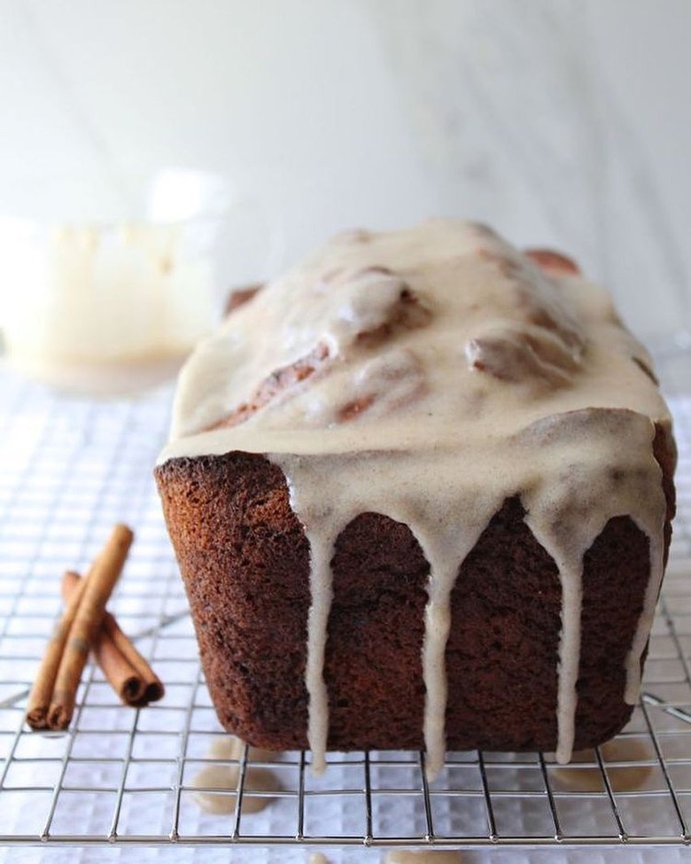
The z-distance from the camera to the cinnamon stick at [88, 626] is 0.443 m.
